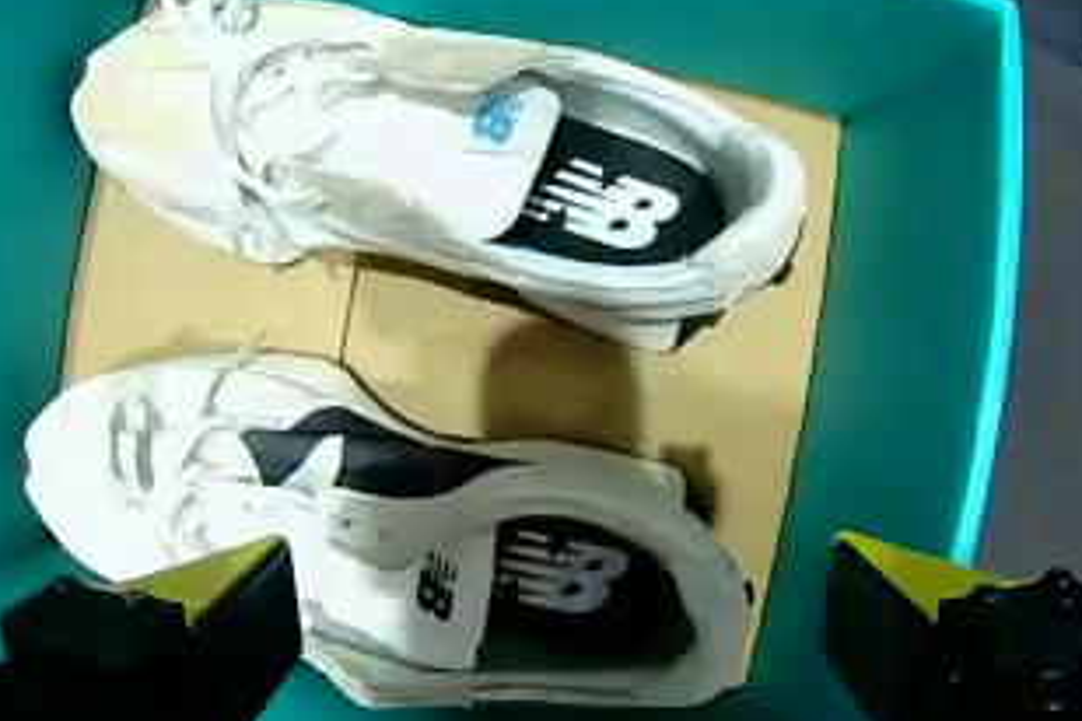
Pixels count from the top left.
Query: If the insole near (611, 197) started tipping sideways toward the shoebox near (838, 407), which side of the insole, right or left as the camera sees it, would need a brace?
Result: Right
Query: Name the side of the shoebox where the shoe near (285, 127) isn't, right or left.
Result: Right
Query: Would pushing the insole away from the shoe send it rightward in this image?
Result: Yes
